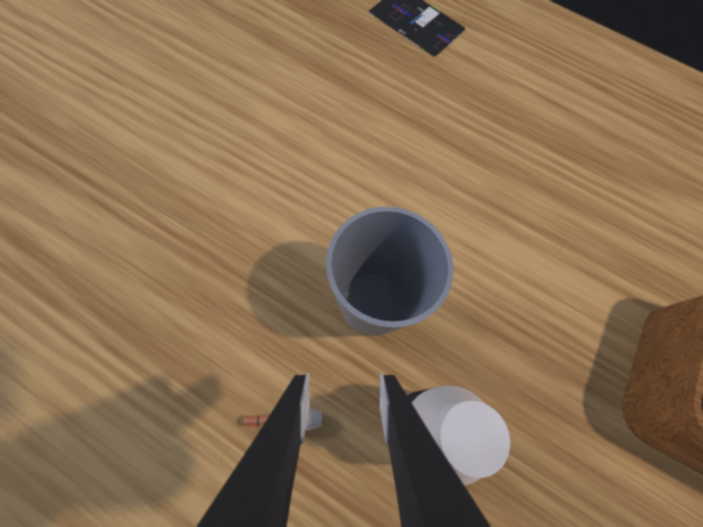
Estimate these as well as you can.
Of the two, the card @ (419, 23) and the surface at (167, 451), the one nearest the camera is the surface at (167, 451).
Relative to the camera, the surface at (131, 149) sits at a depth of 32.6 cm.
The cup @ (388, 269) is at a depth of 28.6 cm.
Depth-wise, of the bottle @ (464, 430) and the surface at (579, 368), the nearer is the bottle @ (464, 430).
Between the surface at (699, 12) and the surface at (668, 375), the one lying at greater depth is the surface at (699, 12).
